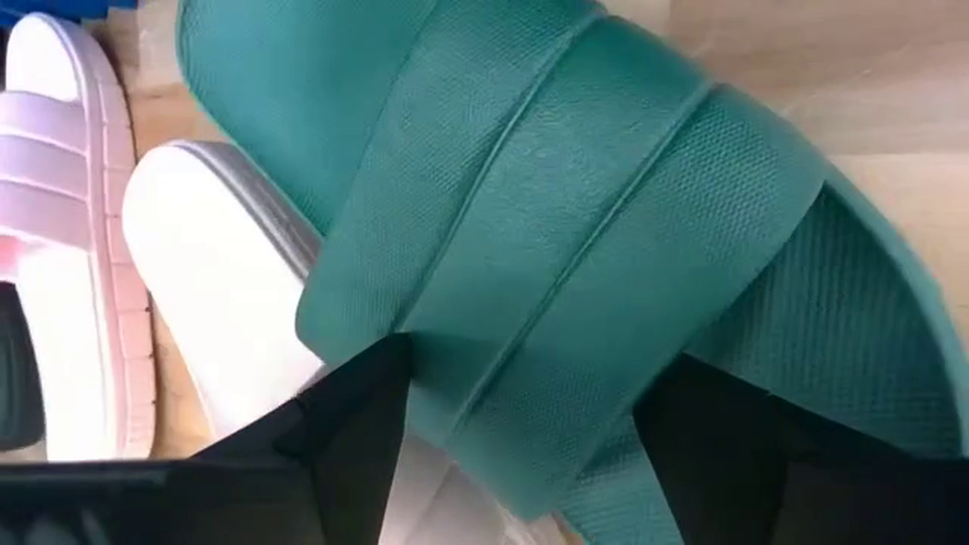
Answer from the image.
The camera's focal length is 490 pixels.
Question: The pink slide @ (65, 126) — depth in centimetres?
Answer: 23.4

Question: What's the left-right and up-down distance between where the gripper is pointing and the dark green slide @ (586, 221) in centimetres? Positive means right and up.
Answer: (0.8, 3.3)

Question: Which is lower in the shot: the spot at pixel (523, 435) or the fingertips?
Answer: the spot at pixel (523, 435)

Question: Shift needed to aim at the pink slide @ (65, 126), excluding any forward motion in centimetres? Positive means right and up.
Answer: (-21.1, 3.8)

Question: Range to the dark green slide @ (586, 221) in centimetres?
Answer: 8.8

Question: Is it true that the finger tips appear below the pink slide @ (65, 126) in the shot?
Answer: yes

